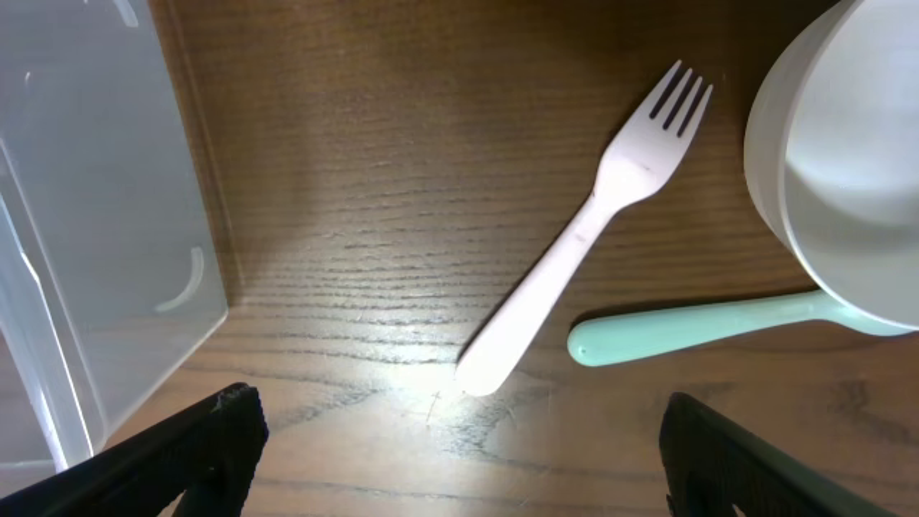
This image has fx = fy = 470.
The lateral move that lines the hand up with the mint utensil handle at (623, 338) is 7.2 cm right.
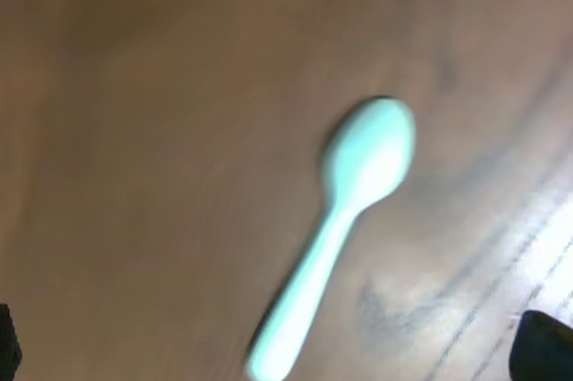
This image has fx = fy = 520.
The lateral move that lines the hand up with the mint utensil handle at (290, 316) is 1.7 cm right.
